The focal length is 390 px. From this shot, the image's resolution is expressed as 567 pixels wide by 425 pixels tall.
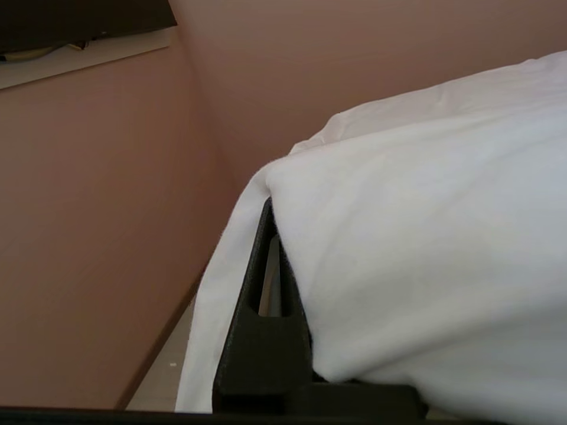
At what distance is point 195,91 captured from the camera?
75.37 inches

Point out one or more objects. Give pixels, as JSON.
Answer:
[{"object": "cloth", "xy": [447, 236]}]

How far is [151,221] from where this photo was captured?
1532 millimetres

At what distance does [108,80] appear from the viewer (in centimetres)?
139.1

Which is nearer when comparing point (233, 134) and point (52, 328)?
point (52, 328)

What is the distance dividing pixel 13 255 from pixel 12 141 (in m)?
0.317

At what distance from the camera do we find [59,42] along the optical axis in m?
1.175

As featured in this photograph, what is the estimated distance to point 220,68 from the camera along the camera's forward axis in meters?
1.880

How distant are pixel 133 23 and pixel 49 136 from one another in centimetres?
60.7

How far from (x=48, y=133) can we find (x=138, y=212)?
43.7 centimetres

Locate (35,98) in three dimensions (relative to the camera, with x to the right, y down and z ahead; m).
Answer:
(-0.743, -0.341, 1.118)

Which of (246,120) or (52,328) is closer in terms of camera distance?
(52,328)

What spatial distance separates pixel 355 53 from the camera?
71.02 inches

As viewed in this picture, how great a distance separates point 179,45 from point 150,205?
2.706 feet

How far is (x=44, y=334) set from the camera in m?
1.058

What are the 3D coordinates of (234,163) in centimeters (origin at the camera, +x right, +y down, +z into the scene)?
(-28.0, -27.5, 216.6)

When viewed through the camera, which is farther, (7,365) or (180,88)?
(180,88)

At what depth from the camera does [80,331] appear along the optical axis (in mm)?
1166
